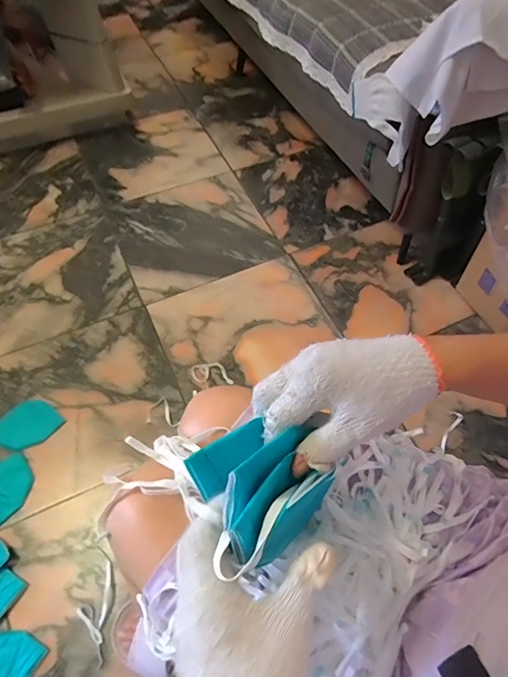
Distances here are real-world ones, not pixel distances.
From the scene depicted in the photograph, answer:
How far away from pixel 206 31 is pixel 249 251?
125.5cm

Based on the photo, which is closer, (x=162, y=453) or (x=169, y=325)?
(x=162, y=453)

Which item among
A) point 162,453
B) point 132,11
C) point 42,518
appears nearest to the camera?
point 162,453

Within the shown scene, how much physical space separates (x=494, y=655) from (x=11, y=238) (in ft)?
4.587

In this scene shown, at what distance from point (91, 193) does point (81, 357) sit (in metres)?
0.581

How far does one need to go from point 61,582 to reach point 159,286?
0.690 meters

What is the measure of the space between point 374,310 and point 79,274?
76.7cm

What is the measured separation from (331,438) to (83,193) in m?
1.328

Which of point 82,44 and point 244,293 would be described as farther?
point 82,44

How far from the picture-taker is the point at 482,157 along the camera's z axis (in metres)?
0.783

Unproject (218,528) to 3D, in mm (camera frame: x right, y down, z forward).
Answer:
(-21, 129, 282)

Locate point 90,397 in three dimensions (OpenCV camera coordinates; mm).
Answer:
(-343, 138, 997)

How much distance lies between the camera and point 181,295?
113.3 cm

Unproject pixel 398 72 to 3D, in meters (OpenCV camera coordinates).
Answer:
(0.247, -0.437, 0.710)

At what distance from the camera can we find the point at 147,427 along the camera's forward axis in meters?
0.949

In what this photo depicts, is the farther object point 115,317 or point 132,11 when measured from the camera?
point 132,11

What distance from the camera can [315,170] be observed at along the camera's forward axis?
137.6cm

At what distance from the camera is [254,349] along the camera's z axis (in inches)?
40.73

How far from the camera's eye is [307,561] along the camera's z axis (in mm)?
255

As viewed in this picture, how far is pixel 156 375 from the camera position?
1.013 meters

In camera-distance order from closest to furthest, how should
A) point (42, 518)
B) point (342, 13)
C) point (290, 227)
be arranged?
point (42, 518), point (342, 13), point (290, 227)

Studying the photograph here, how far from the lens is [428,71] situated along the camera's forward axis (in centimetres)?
67.3

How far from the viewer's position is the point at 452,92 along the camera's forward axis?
66.5 centimetres
